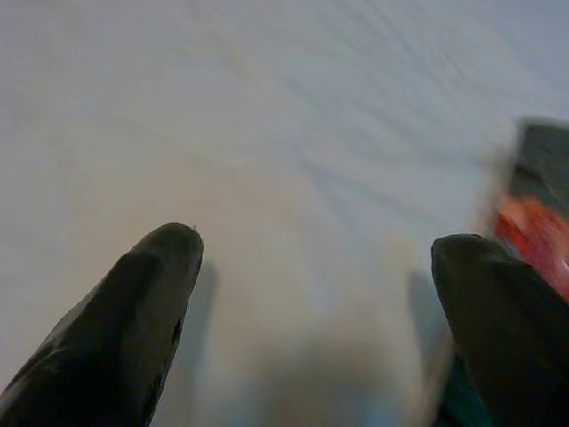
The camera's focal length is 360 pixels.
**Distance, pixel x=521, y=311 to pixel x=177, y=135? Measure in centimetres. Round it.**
Approximately 16 cm.

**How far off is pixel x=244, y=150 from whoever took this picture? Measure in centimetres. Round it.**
17 cm.

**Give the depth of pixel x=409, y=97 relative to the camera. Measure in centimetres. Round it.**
I'd estimate 19 cm.

